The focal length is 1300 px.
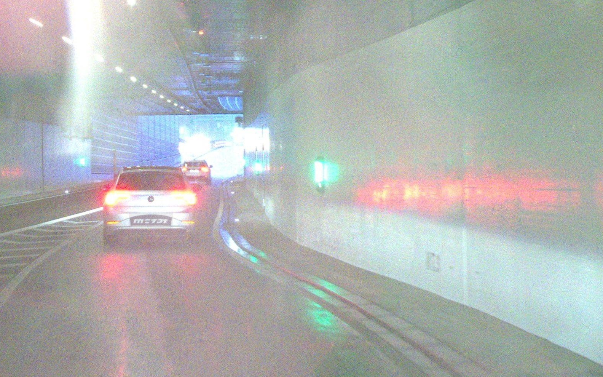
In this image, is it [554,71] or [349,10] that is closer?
[554,71]

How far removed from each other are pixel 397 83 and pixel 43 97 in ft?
132

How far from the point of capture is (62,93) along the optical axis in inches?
2348

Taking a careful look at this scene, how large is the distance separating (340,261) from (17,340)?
8.96 metres

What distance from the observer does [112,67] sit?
47126 millimetres

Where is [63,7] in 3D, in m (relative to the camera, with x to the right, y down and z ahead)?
(-5.43, -4.09, 29.64)

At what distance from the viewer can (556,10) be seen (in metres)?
10.4

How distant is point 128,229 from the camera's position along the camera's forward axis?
22.0 metres

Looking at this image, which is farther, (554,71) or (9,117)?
(9,117)

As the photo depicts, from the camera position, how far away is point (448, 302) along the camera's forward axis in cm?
1406

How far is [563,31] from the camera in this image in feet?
33.5

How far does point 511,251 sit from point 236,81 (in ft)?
159

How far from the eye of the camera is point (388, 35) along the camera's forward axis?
55.2 ft

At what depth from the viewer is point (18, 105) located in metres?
49.2

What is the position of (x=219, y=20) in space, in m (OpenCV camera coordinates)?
(-2.15, -4.36, 34.05)

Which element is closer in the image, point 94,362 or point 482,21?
point 94,362

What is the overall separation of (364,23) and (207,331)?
23.3 feet

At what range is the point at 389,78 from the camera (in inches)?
657

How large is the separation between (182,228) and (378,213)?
219 inches

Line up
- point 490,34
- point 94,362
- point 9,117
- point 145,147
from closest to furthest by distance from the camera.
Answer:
point 94,362 < point 490,34 < point 145,147 < point 9,117

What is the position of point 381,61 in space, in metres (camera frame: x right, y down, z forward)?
(1.05, -1.65, 17.12)

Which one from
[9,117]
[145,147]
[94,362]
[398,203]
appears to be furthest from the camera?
[9,117]

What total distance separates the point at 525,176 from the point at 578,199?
1386 millimetres
